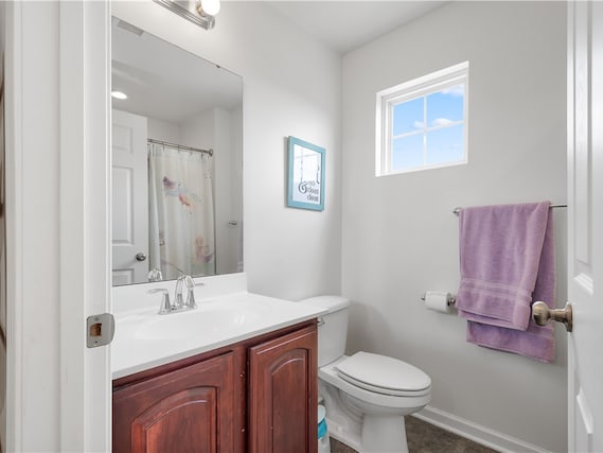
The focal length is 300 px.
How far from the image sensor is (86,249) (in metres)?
0.50

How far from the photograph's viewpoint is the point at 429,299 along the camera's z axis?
5.71 feet

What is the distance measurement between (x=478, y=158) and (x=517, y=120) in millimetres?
247

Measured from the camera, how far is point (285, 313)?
1185mm

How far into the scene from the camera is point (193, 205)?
1.44 m

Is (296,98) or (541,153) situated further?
(296,98)

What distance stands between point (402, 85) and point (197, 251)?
165 centimetres

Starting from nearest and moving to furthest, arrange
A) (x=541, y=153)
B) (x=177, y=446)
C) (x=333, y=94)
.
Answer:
1. (x=177, y=446)
2. (x=541, y=153)
3. (x=333, y=94)

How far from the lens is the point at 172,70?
1354 millimetres

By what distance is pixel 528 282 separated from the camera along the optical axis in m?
1.40

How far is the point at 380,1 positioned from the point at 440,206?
125cm

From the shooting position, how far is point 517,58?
4.98 ft

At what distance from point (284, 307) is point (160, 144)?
0.91 m

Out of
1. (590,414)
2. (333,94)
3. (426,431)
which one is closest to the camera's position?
(590,414)

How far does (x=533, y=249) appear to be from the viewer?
4.60ft

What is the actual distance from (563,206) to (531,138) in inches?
14.5

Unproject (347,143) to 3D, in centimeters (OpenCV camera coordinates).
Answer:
(34, -62, 223)

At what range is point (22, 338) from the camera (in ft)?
1.51

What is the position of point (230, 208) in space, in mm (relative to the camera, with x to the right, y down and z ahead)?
(-374, -95, 1568)

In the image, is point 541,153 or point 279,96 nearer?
point 541,153

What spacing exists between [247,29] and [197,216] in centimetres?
107

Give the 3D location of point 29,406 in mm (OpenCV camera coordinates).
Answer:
(-421, 279, 464)
